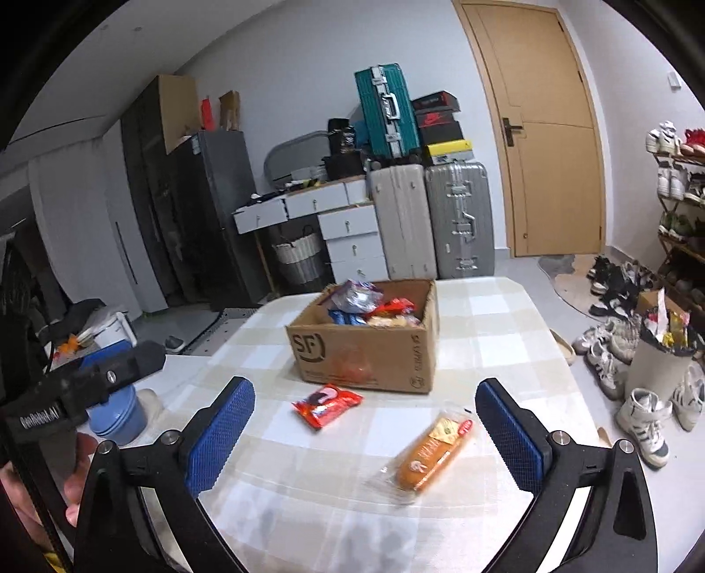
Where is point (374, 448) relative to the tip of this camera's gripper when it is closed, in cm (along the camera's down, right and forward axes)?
(12.6, 0.9, 14.8)

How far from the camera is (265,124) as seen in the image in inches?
67.49

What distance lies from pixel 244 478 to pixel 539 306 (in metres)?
1.46

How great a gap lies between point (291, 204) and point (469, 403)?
1555 millimetres

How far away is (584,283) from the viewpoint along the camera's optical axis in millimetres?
1305

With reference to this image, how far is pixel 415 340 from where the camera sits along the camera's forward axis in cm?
29.9

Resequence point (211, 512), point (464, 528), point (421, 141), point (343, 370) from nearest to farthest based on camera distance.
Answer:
1. point (464, 528)
2. point (211, 512)
3. point (343, 370)
4. point (421, 141)

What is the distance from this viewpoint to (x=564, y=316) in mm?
1089

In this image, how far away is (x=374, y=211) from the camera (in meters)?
1.49

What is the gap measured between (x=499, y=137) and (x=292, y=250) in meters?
1.67

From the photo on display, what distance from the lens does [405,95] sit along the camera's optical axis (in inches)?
46.41

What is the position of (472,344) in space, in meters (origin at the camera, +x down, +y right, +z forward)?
(0.063, 0.170, 0.403)

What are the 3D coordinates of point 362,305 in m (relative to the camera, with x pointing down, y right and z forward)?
(0.000, -0.004, 0.393)

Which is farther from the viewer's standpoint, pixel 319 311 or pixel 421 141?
pixel 421 141

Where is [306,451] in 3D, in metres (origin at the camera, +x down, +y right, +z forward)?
(0.177, -0.071, 0.289)

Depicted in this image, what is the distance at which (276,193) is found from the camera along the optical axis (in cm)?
158.7

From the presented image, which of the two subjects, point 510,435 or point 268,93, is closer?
point 510,435

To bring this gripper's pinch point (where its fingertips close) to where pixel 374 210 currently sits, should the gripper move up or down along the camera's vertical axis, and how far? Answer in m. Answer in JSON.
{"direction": "up", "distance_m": 0.579}

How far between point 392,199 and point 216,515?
1.50m

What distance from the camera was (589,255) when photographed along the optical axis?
1657 mm

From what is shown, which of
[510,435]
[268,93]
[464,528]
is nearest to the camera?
[510,435]

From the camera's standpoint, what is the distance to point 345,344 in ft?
1.10

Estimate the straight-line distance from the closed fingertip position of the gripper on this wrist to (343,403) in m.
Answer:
0.22

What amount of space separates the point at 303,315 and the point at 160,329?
98.83 inches

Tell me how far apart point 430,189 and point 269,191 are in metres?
1.32

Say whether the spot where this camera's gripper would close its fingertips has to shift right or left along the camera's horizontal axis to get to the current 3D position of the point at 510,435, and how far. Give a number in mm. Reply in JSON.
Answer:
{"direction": "right", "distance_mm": 47}

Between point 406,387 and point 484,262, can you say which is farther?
point 484,262
